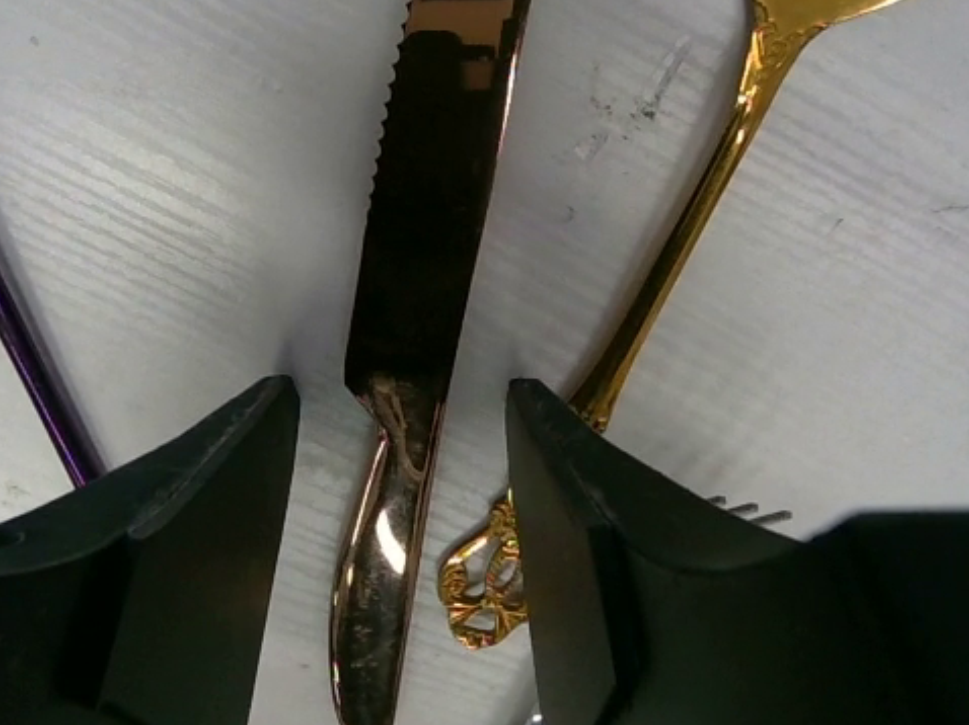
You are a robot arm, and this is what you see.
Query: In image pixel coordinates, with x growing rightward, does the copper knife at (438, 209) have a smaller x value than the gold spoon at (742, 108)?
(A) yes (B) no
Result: A
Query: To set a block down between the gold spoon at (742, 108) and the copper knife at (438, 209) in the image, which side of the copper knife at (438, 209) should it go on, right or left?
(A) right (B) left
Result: A
